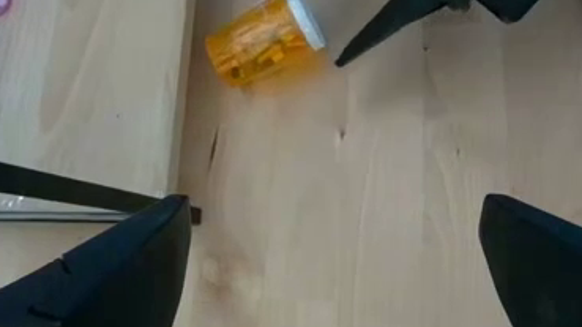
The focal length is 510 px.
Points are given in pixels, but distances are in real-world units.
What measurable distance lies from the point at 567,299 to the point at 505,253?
1.7 cm

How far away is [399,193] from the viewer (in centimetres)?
30.5

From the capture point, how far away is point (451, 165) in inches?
11.84

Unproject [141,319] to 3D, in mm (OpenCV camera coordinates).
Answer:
(-24, 25, 82)

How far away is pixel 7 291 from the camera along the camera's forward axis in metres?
0.065

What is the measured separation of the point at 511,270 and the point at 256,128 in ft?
0.842

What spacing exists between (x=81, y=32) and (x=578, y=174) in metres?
0.322

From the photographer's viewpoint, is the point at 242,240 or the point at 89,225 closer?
the point at 242,240

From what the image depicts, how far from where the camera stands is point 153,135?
0.307m

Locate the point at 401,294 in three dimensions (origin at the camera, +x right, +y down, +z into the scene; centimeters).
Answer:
(6.2, 7.3, 29.3)

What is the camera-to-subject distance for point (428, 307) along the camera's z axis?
0.288m

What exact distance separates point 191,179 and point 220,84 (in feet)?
0.225

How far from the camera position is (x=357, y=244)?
1.001 ft

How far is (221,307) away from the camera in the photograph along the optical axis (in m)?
0.319

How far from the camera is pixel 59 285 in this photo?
0.066m

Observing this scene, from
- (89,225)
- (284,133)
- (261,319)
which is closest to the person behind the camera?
(261,319)

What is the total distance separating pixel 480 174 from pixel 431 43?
88 mm

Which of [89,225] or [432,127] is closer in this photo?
[432,127]

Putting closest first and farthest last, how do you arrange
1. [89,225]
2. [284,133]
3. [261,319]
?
[261,319] < [284,133] < [89,225]

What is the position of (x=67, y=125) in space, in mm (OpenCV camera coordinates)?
(-145, -25, 327)

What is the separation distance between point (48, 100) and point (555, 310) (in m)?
0.333

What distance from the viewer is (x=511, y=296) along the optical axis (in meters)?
0.094

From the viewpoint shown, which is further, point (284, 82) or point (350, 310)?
point (284, 82)
